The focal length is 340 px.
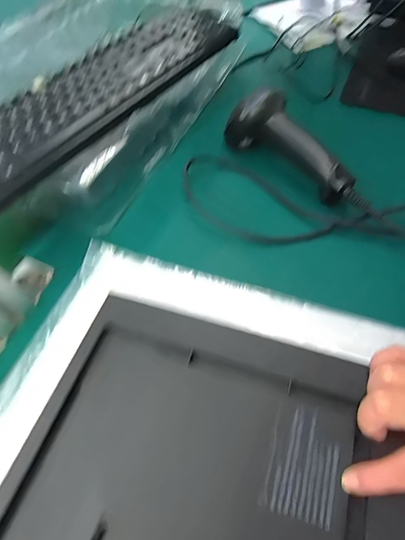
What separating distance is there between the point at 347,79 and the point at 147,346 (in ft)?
1.572

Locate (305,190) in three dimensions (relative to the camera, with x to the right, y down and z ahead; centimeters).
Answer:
(11.6, -8.9, 36.6)

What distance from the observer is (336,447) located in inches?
8.42

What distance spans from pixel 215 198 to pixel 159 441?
0.230 meters

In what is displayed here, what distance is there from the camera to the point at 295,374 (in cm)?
24.4

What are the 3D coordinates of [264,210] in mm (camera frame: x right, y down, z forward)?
(68, -64, 358)

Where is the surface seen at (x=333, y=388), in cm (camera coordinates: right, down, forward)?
(9.2, 8.2, 23.4)

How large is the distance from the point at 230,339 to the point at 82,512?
0.140 m

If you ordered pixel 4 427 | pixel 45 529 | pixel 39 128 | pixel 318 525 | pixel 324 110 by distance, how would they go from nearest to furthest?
pixel 318 525 → pixel 45 529 → pixel 4 427 → pixel 39 128 → pixel 324 110

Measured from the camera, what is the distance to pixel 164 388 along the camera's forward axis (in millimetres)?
254

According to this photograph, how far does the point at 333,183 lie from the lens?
1.077 feet

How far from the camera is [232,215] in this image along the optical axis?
1.164 feet

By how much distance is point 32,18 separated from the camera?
0.670m

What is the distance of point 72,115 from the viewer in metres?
0.348

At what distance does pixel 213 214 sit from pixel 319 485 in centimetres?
24.9

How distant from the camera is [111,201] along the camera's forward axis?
385 millimetres

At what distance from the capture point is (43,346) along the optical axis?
291mm

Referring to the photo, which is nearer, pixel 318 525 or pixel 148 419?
pixel 318 525

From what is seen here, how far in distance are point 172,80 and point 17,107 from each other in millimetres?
167

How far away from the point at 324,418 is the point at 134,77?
379 millimetres

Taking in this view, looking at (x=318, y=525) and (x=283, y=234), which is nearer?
(x=318, y=525)

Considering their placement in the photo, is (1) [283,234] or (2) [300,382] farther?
(1) [283,234]

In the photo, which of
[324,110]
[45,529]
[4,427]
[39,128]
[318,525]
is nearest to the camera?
[318,525]
